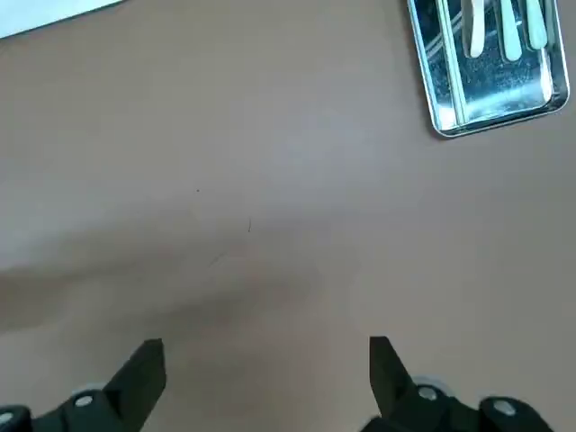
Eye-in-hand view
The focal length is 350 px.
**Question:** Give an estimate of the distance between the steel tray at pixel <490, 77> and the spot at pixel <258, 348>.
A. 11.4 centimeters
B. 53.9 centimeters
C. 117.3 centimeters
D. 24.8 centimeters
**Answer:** B

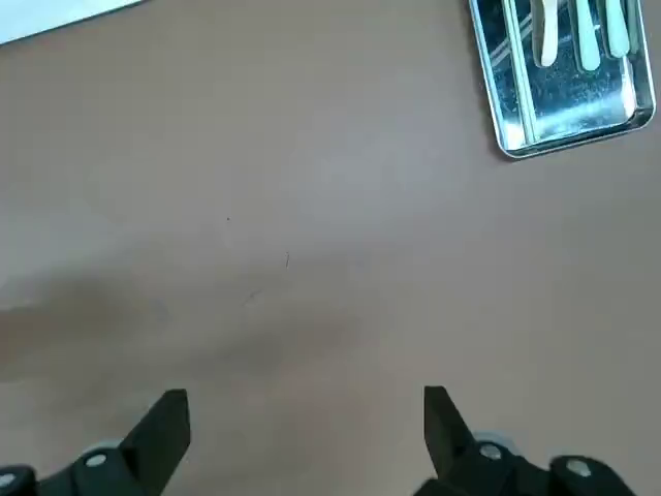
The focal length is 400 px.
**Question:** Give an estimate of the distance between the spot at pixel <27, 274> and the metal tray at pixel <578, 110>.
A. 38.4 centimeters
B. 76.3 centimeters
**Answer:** B

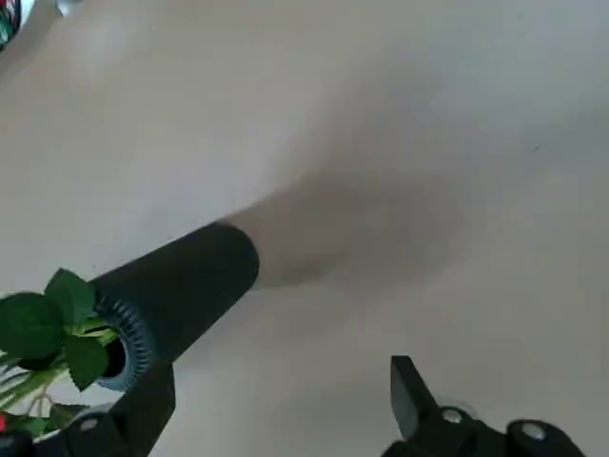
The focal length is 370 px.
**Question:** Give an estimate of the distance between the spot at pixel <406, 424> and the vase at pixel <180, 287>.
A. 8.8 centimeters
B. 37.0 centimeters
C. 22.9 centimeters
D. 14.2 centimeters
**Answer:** C

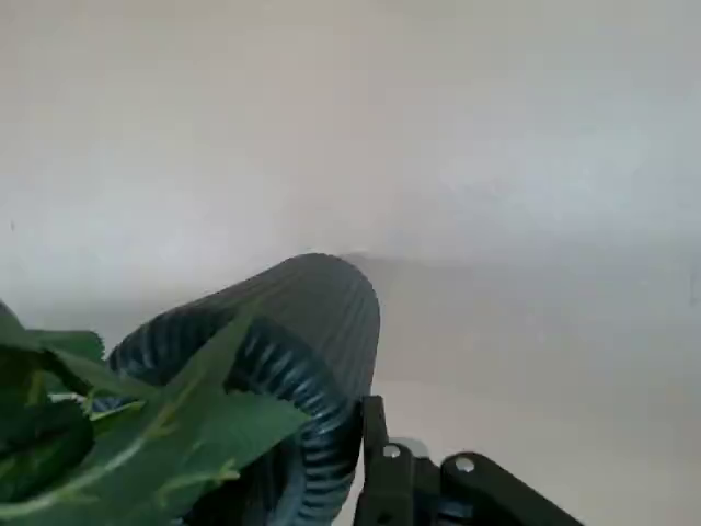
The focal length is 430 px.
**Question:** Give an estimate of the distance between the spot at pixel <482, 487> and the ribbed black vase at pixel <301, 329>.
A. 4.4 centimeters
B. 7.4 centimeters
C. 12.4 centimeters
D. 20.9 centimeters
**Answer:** B

